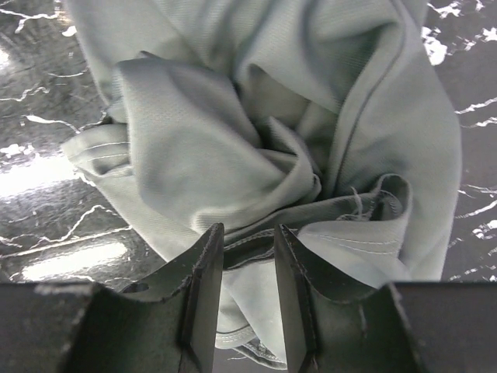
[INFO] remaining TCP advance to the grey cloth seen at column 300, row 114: 6.1 centimetres
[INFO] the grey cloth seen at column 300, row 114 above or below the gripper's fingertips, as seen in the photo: above
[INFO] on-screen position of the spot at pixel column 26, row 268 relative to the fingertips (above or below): below
